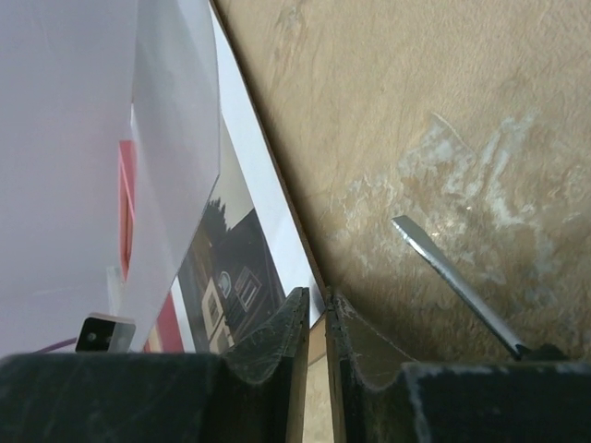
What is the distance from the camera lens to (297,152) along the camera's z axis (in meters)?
0.171

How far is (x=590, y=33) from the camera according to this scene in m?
0.070

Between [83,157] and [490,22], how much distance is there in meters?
0.663

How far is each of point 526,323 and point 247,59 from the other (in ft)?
0.579

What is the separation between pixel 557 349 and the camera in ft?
0.249

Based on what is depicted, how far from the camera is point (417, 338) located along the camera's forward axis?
11.9 centimetres

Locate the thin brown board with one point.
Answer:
[317, 344]

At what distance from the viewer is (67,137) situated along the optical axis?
0.588m

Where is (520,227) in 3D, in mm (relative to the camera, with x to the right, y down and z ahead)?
(50, 1, 85)

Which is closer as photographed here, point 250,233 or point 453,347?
point 453,347

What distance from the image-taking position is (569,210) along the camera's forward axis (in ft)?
0.248

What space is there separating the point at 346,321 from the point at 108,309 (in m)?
0.969

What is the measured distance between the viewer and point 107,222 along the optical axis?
0.818m

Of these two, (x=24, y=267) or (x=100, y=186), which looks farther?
(x=24, y=267)

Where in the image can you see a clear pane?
(172,138)

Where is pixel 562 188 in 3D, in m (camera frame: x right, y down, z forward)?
(0.054, -0.007, 0.077)

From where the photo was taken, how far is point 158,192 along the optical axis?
1.484 ft

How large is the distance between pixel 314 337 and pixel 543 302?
0.337ft

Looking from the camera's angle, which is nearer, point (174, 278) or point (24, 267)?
point (174, 278)
